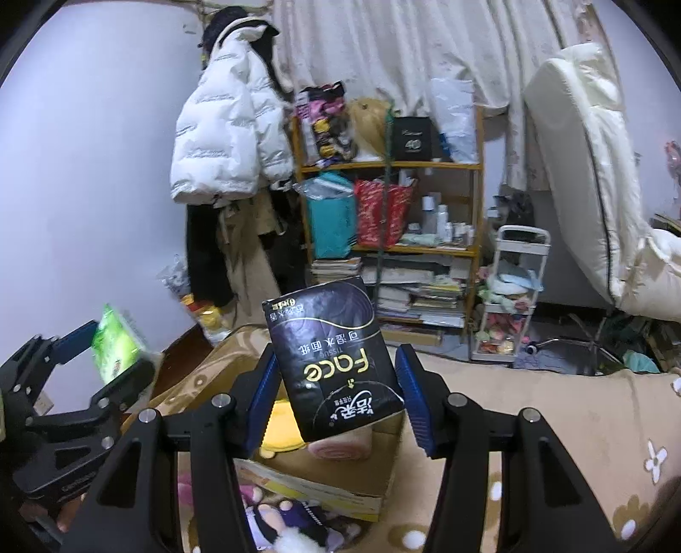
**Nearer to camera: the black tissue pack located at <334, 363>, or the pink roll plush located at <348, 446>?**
black tissue pack

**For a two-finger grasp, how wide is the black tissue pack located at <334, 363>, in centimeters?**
4.5

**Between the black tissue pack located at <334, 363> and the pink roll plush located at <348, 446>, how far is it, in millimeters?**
239

